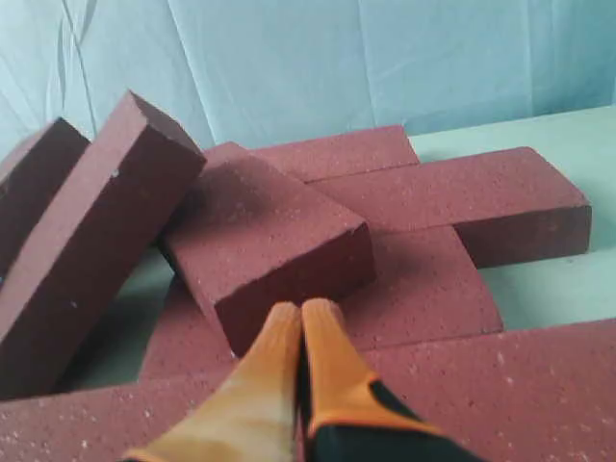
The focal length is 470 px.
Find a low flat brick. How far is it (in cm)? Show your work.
Pixel: (423, 279)
Endpoints: (350, 295), (481, 277)
Size in pixels = √((481 - 350)² + (295 - 277)²) = 132 px
Physical size ≈ 9.0 cm
Depth = focal length × physical size / size in pixels = 470 × 9.0 / 132 = 32.0 cm
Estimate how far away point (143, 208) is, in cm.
33.5
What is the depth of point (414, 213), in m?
0.41
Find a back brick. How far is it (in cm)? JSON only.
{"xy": [338, 154], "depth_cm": 54.2}
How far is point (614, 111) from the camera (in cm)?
61.8
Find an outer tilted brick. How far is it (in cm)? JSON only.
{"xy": [29, 174], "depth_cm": 45.1}
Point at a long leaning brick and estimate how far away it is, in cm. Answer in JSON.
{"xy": [96, 242], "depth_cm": 33.1}
